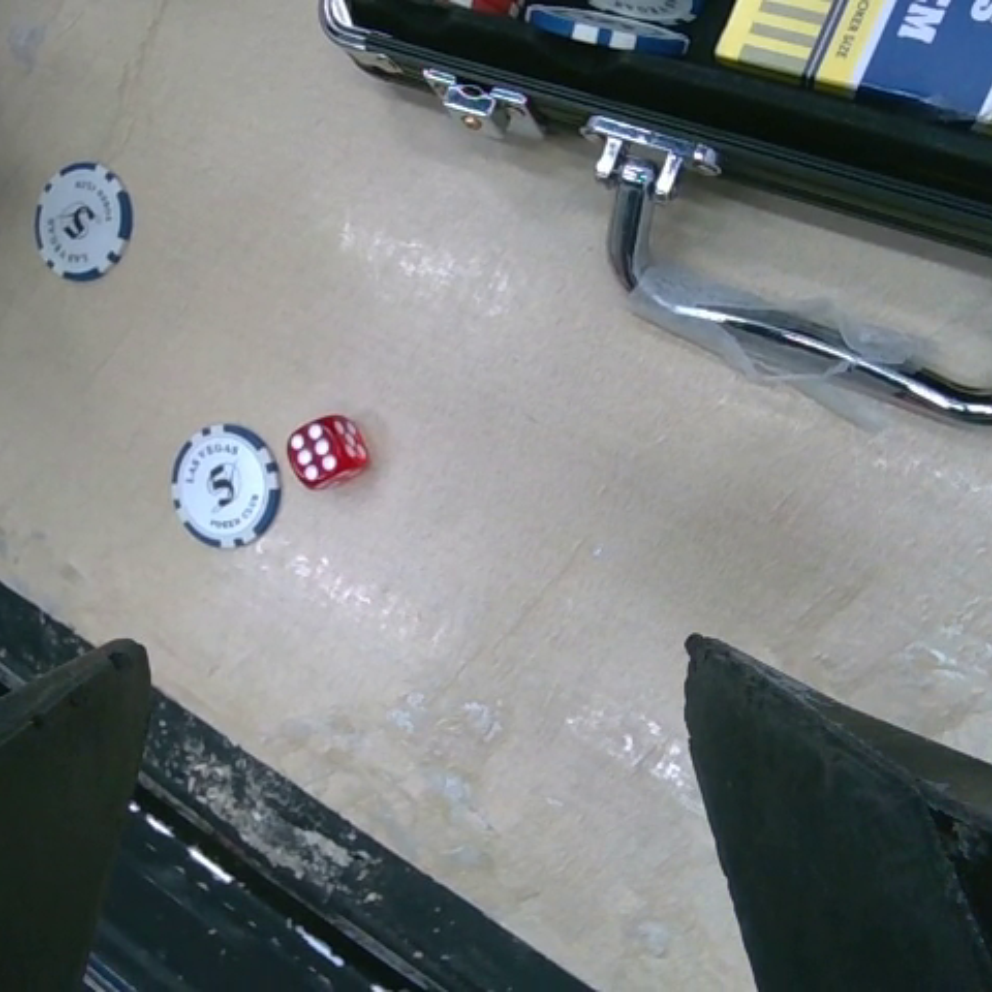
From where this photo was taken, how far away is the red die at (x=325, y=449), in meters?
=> 0.260
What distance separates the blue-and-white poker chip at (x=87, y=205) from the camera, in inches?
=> 12.0
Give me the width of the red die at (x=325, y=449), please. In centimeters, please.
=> 2.2
